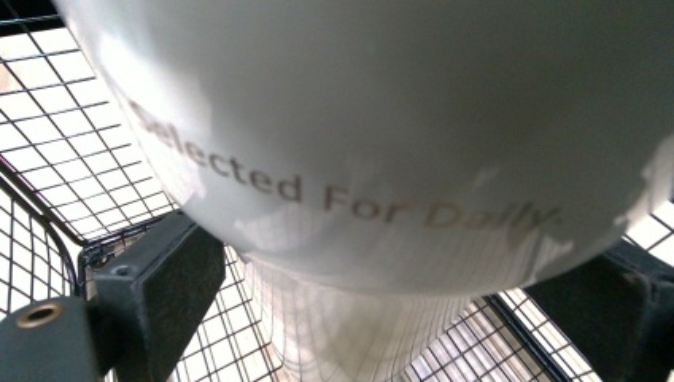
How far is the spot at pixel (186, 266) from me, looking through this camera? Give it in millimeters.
73mm.

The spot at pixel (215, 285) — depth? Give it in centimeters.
8.8cm.

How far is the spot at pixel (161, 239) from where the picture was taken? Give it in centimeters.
7.2cm.

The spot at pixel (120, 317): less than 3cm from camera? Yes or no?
No.

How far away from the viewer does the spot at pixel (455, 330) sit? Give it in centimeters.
18.9cm.

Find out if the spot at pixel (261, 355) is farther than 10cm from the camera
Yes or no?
Yes.

